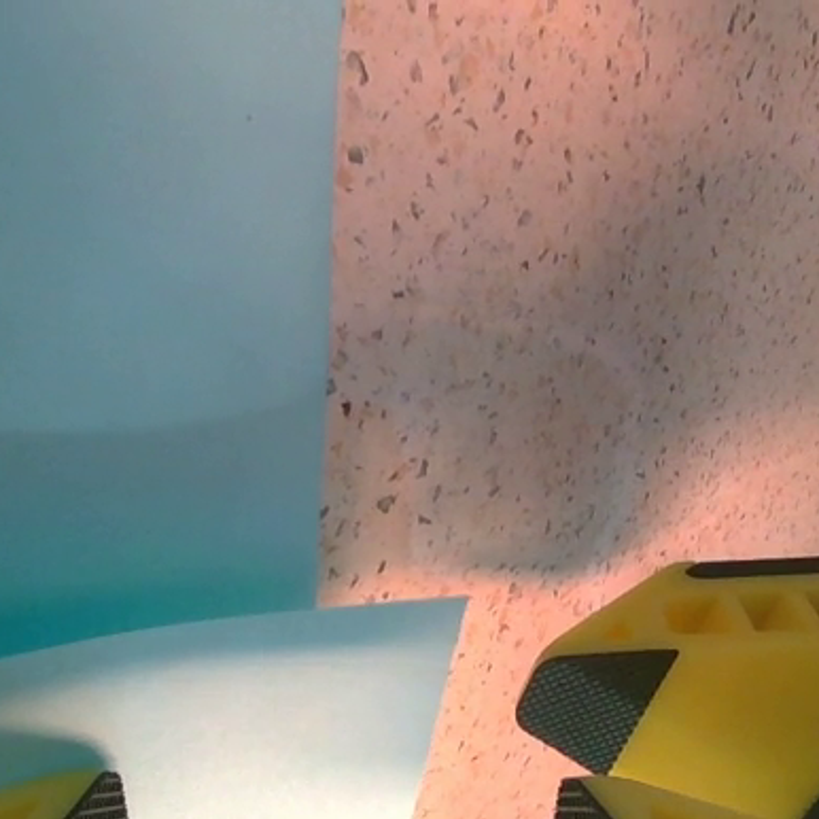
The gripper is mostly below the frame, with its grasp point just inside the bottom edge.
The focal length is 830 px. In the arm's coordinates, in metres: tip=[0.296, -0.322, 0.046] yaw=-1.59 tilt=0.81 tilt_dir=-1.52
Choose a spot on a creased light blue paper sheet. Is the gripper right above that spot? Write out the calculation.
Creased light blue paper sheet: pixel (266, 737)
Where the gripper would land: (169, 687)
Offset right in the picture ≈ 0.016 m
Offset up in the picture ≈ -0.019 m
Picture right, in the arm's axes = (cos(yaw), sin(yaw)) = (cos(-1.59), sin(-1.59)) = (-0.019, -1.000)
Picture up, in the arm's axes = (-sin(yaw), cos(yaw)) = (1.000, -0.019)
Move = offset right × picture right + offset up × picture up = 0.016 × (-0.019, -1.000) + (-0.019) × (1.000, -0.019) = (-0.019, -0.016) m
New position = tip + move = (0.296, -0.322) + (-0.019, -0.016) = (0.277, -0.338) m
Length of the move = √((-0.019)² + (-0.016)²) = 0.025 m
Lined up (within 0.02 m)? 0.025 ≥ 0.02, so no
